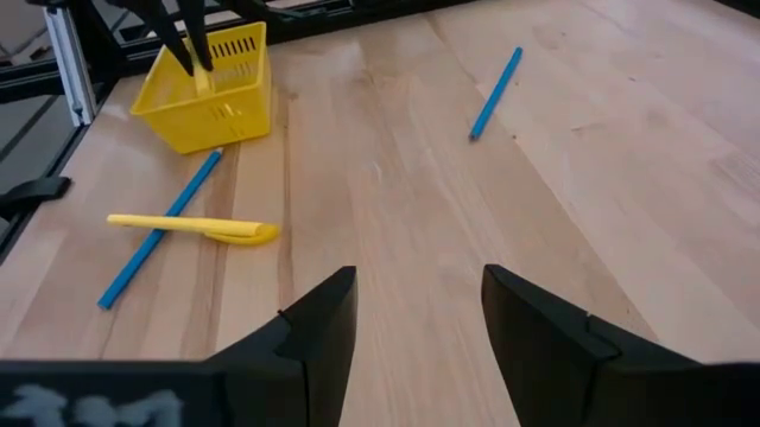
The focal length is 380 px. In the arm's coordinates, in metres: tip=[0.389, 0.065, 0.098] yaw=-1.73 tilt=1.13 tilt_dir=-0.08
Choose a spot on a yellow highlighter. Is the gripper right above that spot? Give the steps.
Yellow highlighter: at (230, 231)
Spot straight below the gripper: (441, 403)
Gap right in the picture ≈ -0.133 m
Gap up in the picture ≈ 0.113 m
Picture right, in the arm's axes = (cos(yaw), sin(yaw)) = (cos(-1.73), sin(-1.73)) = (-0.159, -0.987)
Picture up, in the arm's axes = (-sin(yaw), cos(yaw)) = (0.987, -0.159)
Move = gap right · picture right + gap up · picture up = -0.133 · (-0.159, -0.987) + 0.113 · (0.987, -0.159) = (0.133, 0.113) m
Target = tip + move = (0.389, 0.065) + (0.133, 0.113) = (0.522, 0.178) m
Distance to move = √(0.133² + 0.113²) = 0.175 m
Lined up (within 0.02 m)? 0.175 ≥ 0.02, so no
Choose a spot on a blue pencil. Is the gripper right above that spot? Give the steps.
Blue pencil: at (140, 255)
Spot straight below the gripper: (441, 403)
Gap right in the picture ≈ -0.205 m
Gap up in the picture ≈ 0.108 m
Picture right, in the arm's axes = (cos(yaw), sin(yaw)) = (cos(-1.73), sin(-1.73)) = (-0.159, -0.987)
Picture up, in the arm's axes = (-sin(yaw), cos(yaw)) = (0.987, -0.159)
Move = gap right · picture right + gap up · picture up = -0.205 · (-0.159, -0.987) + 0.108 · (0.987, -0.159) = (0.139, 0.185) m
Target = tip + move = (0.389, 0.065) + (0.139, 0.185) = (0.528, 0.250) m
Distance to move = √(0.139² + 0.185²) = 0.231 m
Lined up (within 0.02 m)? 0.231 ≥ 0.02, so no
